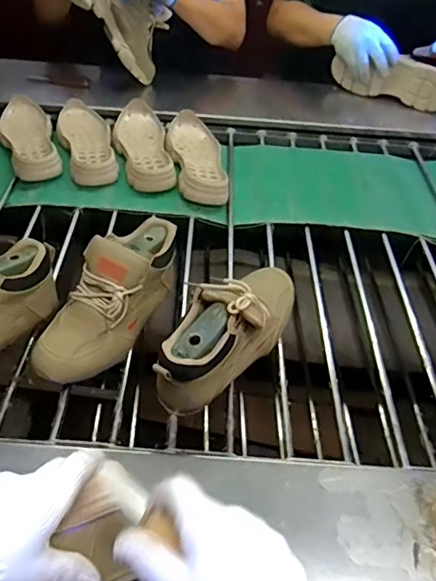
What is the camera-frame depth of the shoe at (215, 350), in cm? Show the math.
Edges: (266, 266), (183, 415)
True size across the line of sight ≈ 21.9 cm
Size in the image = √((266 − 183)² + (415 − 266)²) = 171 px
Focal length ≈ 500 px
Distance = focal length × true size / size in the image = 500 × 21.9 / 171 = 64.0 cm
